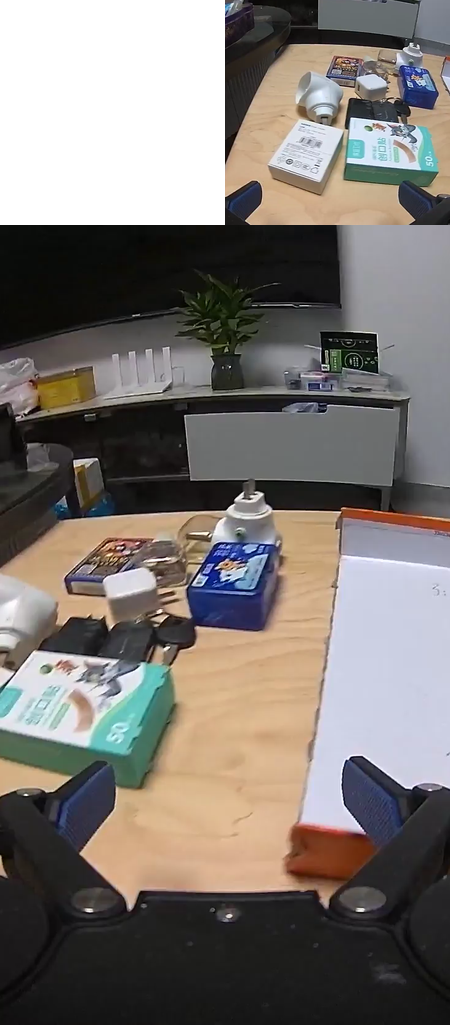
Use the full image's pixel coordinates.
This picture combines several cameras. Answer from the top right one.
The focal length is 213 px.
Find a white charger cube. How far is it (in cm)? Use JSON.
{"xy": [370, 86], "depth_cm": 31.7}
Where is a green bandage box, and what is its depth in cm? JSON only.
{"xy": [390, 153], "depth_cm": 21.4}
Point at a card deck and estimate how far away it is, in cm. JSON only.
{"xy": [344, 69], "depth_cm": 37.1}
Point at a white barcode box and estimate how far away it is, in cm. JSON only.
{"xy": [306, 156], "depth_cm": 21.5}
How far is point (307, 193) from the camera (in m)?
0.215
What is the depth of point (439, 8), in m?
1.360
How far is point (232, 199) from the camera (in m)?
0.099
